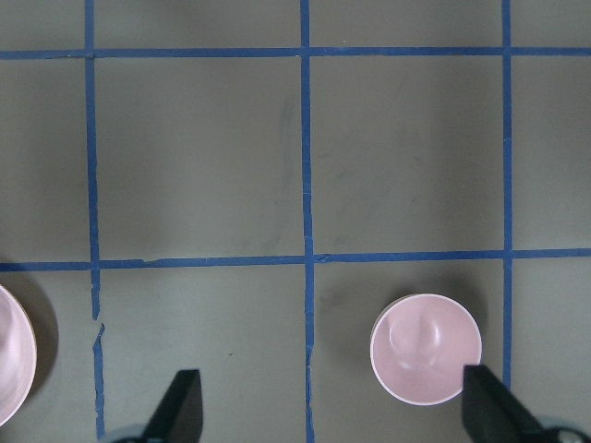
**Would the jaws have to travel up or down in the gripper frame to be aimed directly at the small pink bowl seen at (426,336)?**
down

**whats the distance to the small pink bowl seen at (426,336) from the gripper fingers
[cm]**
38

